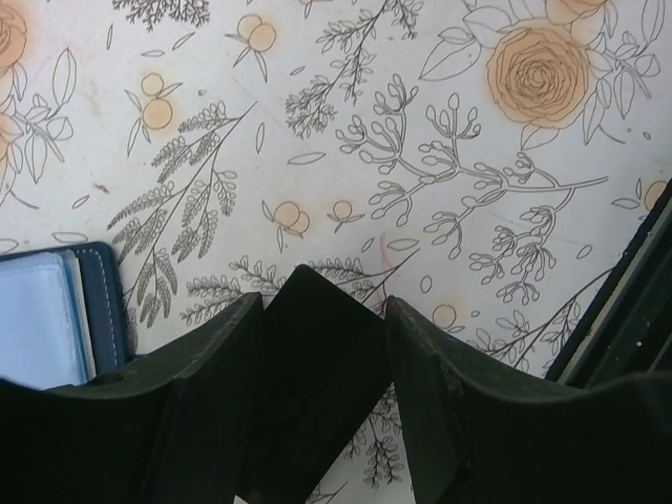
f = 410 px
The distance from the camera to the spot at pixel (75,120) comes out to 14.9 centimetres.
The distance from the camera to the spot at pixel (40,80) comes out to 14.8 centimetres.
The distance from the camera to the spot at pixel (593,343) comes out to 15.5 centimetres.
The distance from the camera to the spot at pixel (109,243) comes out to 15.0 centimetres.
The distance from the camera to the spot at pixel (361,308) comes out to 15.1 centimetres.
The distance from the camera to the spot at pixel (234,146) comes out to 15.1 centimetres.
